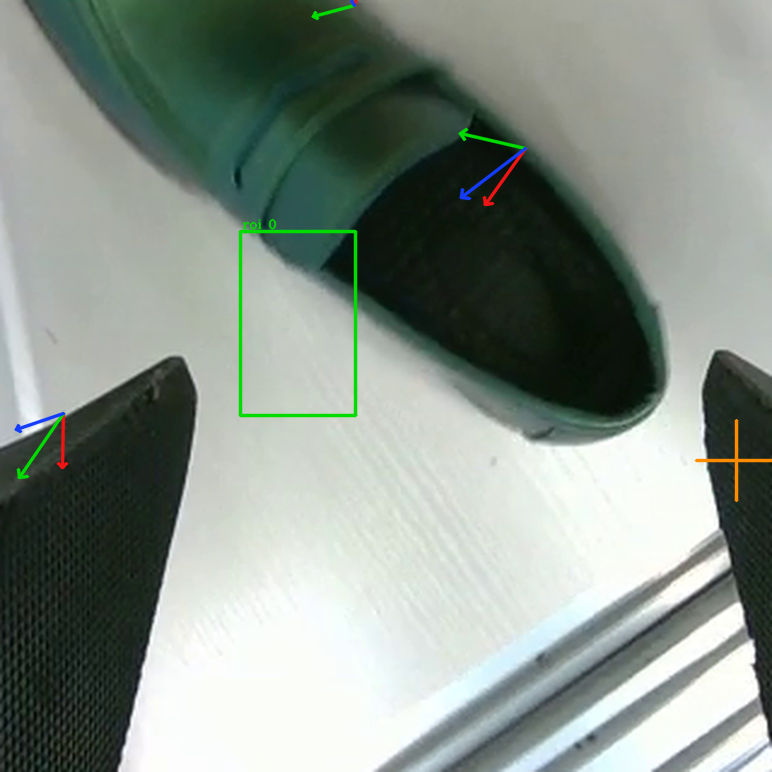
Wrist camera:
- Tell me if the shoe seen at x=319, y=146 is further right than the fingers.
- No.
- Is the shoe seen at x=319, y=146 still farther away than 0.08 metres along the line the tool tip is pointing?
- Yes.
